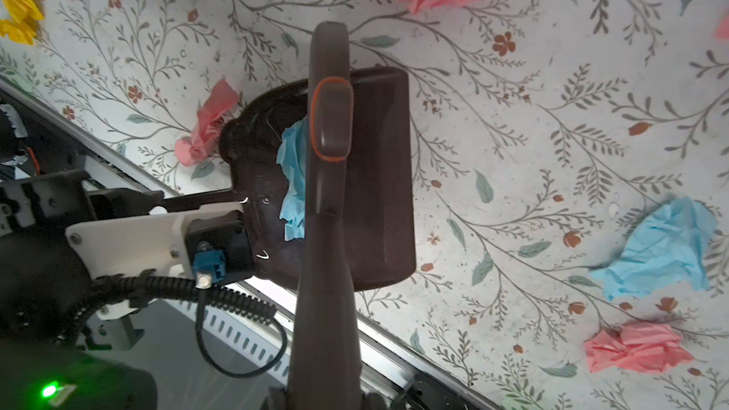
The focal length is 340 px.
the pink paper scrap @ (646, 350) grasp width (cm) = 3.5
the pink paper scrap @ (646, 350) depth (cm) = 25.4
